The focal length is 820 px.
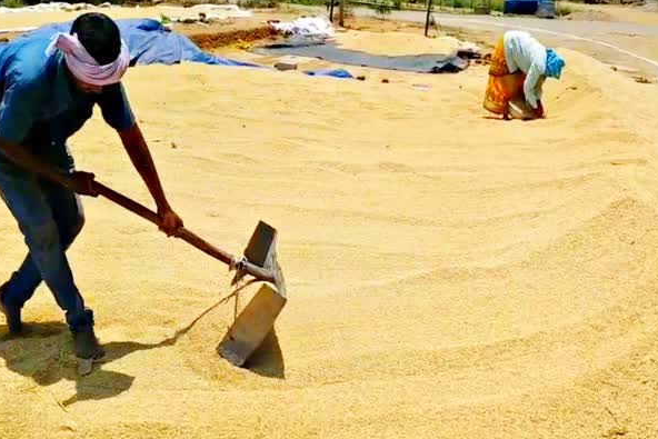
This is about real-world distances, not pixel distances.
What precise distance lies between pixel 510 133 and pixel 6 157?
4310 millimetres

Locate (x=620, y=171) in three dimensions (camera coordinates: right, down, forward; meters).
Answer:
(1.56, -0.25, 4.44)

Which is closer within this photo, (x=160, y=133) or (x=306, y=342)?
(x=306, y=342)

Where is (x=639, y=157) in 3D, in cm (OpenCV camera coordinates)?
(174, -35, 467)

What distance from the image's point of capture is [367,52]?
11277 mm

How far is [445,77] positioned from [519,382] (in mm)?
7161

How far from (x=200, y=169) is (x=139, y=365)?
2.40m

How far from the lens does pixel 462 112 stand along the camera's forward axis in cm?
700

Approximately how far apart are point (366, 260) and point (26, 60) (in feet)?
5.97

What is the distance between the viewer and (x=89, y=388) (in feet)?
8.31

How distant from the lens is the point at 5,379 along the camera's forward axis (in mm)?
2563

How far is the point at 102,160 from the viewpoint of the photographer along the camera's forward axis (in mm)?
4946

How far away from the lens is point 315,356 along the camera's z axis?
282 cm

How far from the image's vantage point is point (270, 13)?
681 inches

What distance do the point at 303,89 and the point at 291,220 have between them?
3468 millimetres

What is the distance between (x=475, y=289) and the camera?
334cm

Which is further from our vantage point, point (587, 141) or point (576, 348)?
point (587, 141)

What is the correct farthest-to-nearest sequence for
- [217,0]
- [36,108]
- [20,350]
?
[217,0] > [20,350] > [36,108]

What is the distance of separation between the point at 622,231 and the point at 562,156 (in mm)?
1696

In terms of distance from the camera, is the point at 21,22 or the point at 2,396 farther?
the point at 21,22

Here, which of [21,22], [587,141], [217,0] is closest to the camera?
[587,141]

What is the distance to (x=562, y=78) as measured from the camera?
7642 millimetres

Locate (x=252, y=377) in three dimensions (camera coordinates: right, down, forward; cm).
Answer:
(-25, 51, 267)
